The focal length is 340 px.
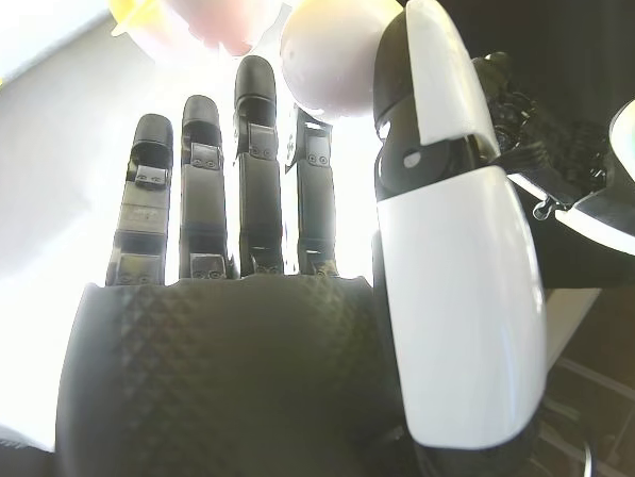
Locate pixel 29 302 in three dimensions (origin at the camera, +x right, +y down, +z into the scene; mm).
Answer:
(-279, 62, 319)

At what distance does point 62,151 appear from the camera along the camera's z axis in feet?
0.988

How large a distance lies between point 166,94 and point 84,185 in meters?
0.116

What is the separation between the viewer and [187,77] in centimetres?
33.6

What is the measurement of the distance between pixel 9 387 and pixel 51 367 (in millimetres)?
39

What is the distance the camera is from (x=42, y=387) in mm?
339

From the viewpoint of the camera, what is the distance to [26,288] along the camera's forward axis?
31.5cm

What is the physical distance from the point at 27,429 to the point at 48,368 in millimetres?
71

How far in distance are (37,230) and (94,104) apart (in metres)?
0.126

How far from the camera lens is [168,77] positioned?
32.7 cm

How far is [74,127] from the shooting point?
30.1cm

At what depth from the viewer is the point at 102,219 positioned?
1.098ft

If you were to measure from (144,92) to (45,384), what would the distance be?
316 mm

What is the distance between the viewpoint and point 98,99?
11.97 inches

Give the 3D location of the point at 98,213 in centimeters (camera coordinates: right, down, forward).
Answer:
(-21.4, -2.4, 33.1)

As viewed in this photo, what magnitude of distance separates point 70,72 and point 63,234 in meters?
0.145

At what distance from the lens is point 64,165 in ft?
1.003

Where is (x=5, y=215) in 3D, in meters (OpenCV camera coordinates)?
(-0.272, -0.020, 0.289)
